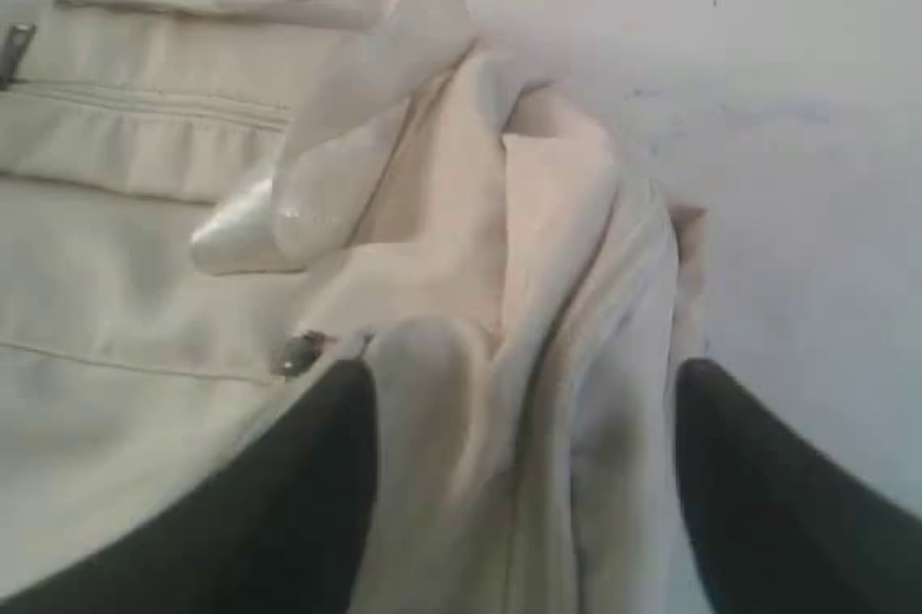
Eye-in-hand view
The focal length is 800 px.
The grey zipper teeth is located twenty-five centimetres from the end effector's fingertips.
